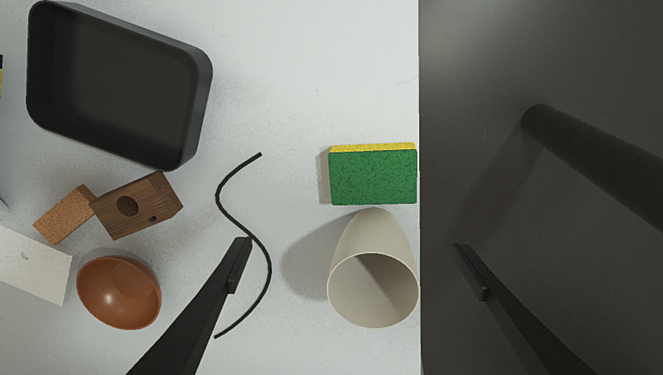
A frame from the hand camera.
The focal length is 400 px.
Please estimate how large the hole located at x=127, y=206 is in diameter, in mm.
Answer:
29
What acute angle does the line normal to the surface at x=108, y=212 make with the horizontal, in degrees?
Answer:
90
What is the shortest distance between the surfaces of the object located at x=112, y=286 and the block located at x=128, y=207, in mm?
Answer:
24
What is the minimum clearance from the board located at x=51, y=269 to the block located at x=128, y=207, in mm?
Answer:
92
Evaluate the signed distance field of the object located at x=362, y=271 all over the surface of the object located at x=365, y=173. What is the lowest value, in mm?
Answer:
11
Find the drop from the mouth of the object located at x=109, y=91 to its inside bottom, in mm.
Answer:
36
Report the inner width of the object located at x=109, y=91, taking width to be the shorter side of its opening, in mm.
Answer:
141
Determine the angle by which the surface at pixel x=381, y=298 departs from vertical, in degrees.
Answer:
3
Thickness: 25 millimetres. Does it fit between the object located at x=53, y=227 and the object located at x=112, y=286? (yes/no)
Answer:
yes
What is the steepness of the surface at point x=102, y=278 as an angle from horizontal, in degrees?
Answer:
41
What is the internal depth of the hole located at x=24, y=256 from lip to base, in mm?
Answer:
5
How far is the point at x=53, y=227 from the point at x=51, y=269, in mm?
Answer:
73
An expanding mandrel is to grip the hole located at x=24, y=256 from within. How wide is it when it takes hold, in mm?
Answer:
12
